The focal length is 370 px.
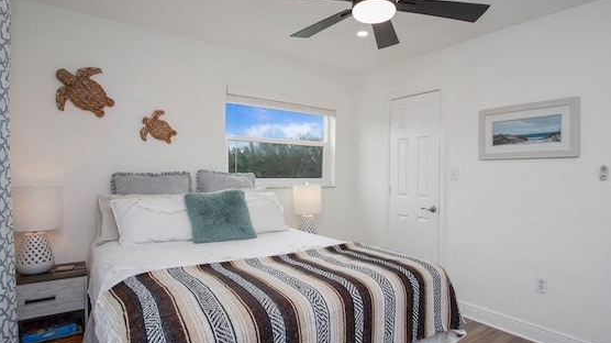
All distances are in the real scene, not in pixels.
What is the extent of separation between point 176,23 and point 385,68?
6.97 feet

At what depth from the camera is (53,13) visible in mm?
2674

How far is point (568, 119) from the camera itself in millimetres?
2520

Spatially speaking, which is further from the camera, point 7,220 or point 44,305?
point 44,305

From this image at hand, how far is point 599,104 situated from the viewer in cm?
238

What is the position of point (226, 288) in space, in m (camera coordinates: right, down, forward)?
(-0.32, 0.47, 1.48)

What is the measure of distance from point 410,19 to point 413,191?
5.35ft

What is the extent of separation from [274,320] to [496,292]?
7.70 feet

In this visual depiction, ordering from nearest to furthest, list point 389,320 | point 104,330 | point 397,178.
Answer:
point 104,330 < point 389,320 < point 397,178

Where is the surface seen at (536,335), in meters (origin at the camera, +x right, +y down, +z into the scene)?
(1.71, 1.21, 2.62)

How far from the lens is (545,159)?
2.65 meters

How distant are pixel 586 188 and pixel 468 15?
1519 mm

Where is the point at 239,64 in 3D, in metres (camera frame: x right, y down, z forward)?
(-0.62, -1.01, 3.50)

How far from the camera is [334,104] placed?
4.15 metres

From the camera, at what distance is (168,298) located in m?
1.38

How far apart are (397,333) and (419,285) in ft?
0.86

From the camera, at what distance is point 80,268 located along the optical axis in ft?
8.13

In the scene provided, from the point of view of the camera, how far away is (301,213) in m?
3.62

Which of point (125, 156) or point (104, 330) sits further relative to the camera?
point (125, 156)

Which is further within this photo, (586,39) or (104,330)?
(586,39)

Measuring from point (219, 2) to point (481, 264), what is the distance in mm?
2888

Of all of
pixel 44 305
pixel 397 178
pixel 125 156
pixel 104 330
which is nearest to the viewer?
pixel 104 330

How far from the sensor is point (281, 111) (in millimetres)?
3861
